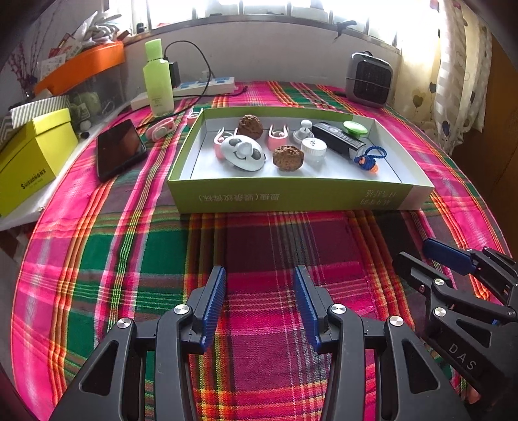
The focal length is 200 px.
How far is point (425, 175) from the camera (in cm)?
14.8
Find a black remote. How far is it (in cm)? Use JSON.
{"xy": [338, 139], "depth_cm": 19.9}
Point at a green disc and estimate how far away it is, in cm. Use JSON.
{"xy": [355, 129], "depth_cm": 20.2}
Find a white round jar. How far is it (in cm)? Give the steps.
Location: (313, 149)
Opposite edges: (300, 146), (325, 154)
Size in the image = sqrt((325 - 300)**2 + (154 - 146)**2) = 26 px
Physical size ~ 2.6 cm
Depth = focal length * physical size / size in the image = 200 * 2.6 / 26 = 20.0 cm
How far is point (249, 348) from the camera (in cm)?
9.8
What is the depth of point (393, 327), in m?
0.059
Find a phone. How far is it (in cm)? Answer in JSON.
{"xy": [119, 148], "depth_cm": 21.6}
